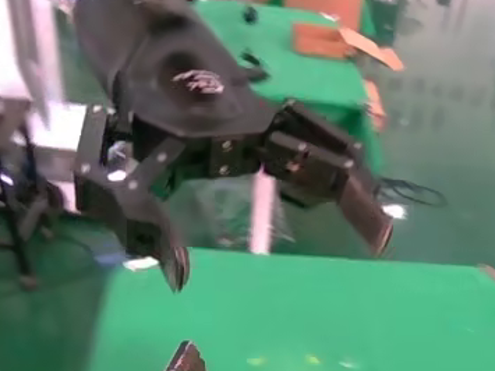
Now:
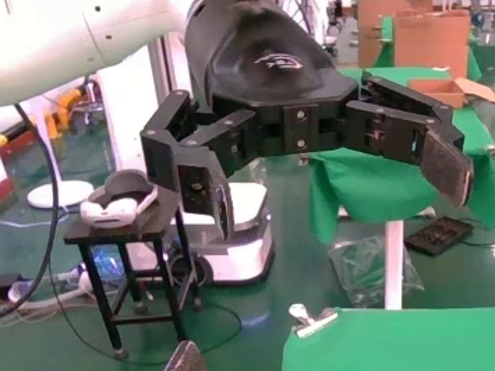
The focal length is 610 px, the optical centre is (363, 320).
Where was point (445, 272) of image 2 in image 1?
[316, 225]
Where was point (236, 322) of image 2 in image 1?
[88, 257]
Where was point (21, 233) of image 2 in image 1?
out of view
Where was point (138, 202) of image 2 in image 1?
out of view
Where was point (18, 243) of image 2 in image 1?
out of view
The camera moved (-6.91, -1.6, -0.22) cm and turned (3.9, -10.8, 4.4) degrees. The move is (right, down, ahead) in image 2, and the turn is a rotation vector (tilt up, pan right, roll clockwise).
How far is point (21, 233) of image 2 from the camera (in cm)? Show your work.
Match in image 1: out of view, so can't triangulate
Depth: about 250.5 cm
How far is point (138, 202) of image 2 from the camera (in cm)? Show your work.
Match in image 1: out of view, so can't triangulate
Depth: about 168.3 cm
